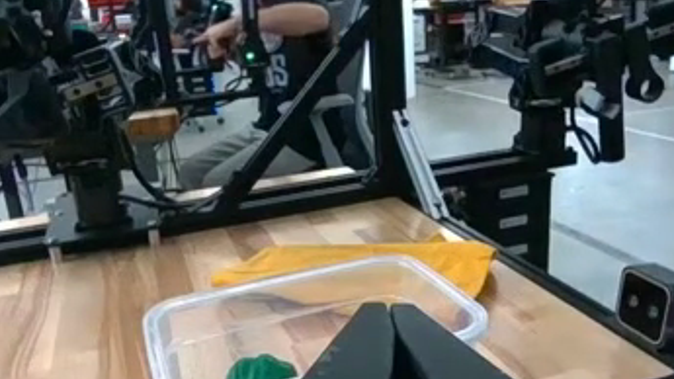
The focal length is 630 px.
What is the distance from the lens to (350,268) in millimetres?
409

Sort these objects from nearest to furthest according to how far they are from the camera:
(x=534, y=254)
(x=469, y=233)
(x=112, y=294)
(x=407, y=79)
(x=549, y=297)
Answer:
(x=549, y=297)
(x=112, y=294)
(x=469, y=233)
(x=407, y=79)
(x=534, y=254)

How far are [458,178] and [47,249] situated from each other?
0.512 metres

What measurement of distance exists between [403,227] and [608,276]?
2.052 metres

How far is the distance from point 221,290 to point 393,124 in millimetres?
454

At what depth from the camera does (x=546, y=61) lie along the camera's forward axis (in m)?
0.841

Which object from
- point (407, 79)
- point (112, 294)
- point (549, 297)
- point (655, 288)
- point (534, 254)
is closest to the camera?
point (655, 288)

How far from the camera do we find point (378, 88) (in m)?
0.783

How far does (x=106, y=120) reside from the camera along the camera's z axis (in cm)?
69.4

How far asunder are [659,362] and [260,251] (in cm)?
40.1

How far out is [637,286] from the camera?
0.436 metres

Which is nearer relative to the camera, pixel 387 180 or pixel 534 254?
pixel 387 180

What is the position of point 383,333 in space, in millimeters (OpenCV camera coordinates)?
(7, 21, 90)

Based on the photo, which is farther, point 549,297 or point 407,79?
point 407,79

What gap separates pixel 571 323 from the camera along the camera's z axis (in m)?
0.482

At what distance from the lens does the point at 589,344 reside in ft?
1.475

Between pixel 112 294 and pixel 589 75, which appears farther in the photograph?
pixel 589 75

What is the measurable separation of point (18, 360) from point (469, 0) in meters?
5.411

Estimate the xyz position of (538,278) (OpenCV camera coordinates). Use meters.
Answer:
(0.180, 0.080, 0.563)

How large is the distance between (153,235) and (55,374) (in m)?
0.272

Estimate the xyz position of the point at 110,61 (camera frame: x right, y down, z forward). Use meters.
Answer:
(-0.212, -0.119, 0.599)

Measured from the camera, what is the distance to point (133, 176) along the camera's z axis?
77.2 cm

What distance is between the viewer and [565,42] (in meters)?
0.812
